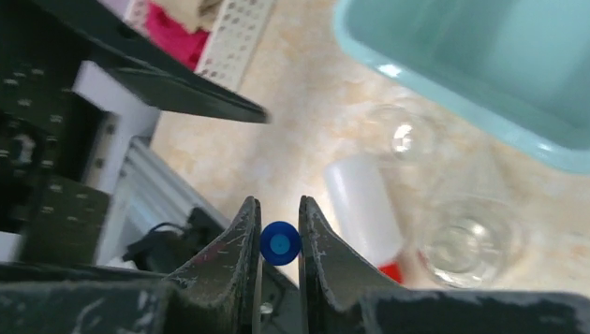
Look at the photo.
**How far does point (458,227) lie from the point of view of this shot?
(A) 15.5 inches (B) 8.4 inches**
(A) 15.5 inches

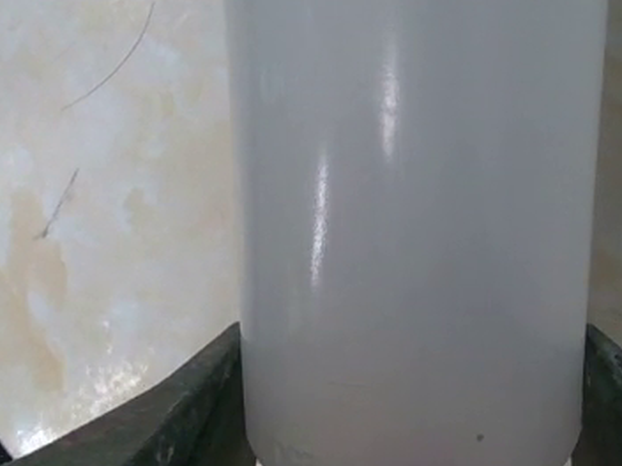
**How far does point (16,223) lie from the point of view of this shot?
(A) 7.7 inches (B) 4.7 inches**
(A) 7.7 inches

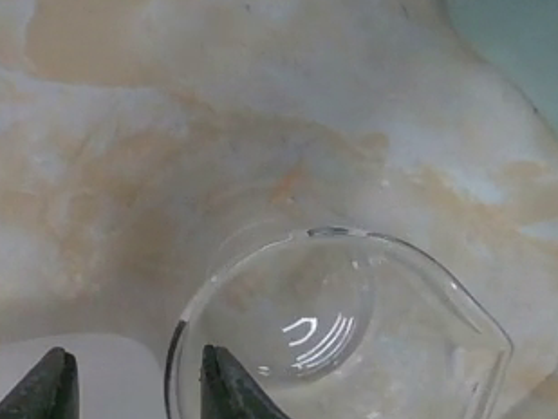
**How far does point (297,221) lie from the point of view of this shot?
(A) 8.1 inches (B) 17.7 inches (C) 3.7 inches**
(A) 8.1 inches

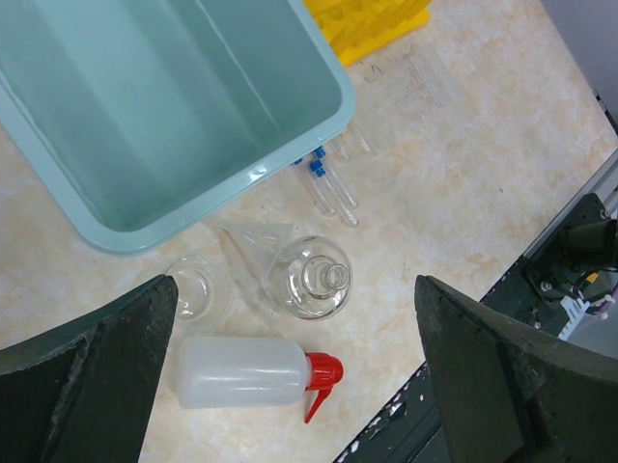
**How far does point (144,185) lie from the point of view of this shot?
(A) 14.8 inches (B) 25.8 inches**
(A) 14.8 inches

